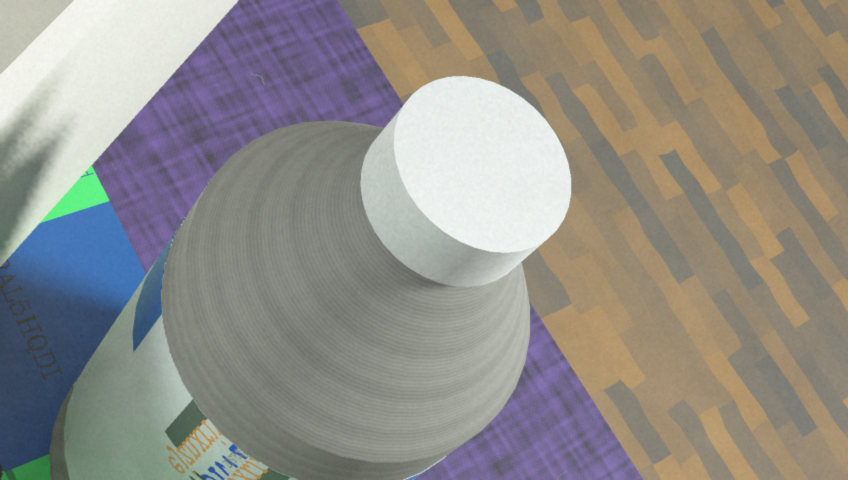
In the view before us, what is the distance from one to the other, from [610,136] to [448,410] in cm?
106.5

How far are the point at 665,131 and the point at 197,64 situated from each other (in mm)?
967

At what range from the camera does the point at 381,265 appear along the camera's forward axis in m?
0.24

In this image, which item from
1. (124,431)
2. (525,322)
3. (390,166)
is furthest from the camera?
(124,431)

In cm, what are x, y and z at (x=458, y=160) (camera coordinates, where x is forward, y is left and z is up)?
(23.0, -0.5, 1.2)

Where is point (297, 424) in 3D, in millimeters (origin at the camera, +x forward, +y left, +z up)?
(251, 21, -30)

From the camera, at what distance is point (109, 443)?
0.990 ft

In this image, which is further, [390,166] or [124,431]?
[124,431]

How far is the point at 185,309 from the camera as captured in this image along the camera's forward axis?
0.26 metres

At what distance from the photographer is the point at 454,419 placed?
259 mm

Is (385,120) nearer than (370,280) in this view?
No

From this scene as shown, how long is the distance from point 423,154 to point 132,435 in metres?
0.10

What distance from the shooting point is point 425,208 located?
0.22 metres

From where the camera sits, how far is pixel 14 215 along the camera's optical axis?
32.2 centimetres

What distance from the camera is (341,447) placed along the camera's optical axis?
0.25 metres

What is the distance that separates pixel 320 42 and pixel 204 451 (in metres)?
0.18

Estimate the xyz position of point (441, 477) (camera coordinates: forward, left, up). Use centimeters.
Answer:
(38.4, -0.4, -6.0)

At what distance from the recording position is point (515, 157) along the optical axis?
23.5cm

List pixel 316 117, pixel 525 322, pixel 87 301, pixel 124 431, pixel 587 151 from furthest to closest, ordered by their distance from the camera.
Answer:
pixel 587 151, pixel 316 117, pixel 87 301, pixel 124 431, pixel 525 322

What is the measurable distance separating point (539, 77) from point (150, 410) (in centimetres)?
104.3

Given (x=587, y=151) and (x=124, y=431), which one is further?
(x=587, y=151)

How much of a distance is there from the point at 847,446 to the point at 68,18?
1114 millimetres

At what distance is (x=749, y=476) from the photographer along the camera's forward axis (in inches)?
47.74
